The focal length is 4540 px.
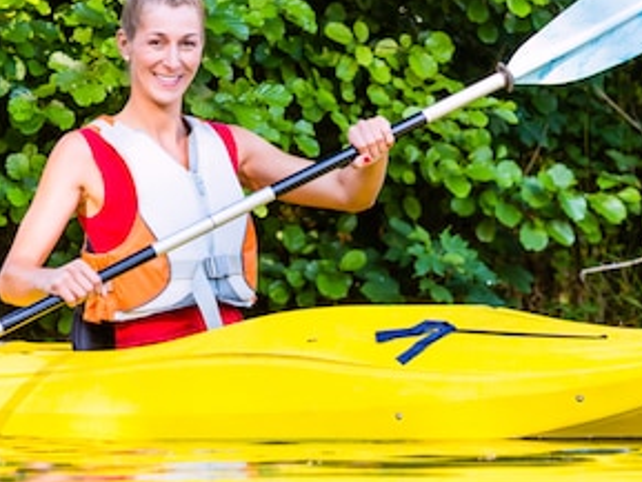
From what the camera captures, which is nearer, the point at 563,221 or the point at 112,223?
the point at 112,223

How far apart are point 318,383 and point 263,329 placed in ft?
0.93

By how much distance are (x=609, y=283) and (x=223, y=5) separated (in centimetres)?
245

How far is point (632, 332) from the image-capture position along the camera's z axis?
895 centimetres

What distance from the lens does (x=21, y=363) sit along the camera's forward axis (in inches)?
375

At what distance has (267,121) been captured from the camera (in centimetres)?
1145

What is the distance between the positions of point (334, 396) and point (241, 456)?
0.58 meters

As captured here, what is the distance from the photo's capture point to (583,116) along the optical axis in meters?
13.2

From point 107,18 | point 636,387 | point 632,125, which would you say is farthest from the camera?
point 632,125

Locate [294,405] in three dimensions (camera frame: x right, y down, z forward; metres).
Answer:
(-0.05, 0.32, 8.84)

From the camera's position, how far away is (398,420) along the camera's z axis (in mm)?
8693

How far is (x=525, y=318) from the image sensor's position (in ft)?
30.2

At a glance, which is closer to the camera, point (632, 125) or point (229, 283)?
point (229, 283)

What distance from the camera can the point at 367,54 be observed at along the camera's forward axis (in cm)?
1183

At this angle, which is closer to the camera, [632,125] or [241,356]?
[241,356]

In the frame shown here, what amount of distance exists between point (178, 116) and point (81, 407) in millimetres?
1005

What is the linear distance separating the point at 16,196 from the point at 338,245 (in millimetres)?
1167

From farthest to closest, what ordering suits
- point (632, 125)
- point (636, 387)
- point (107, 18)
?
point (632, 125) > point (107, 18) > point (636, 387)

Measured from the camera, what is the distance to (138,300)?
966 centimetres

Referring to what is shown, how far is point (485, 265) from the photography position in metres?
12.6

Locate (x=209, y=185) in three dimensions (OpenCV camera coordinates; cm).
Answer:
(-24, -12, 981)

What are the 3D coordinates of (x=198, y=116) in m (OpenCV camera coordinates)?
(-0.30, -0.31, 11.33)

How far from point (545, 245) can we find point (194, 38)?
262 centimetres
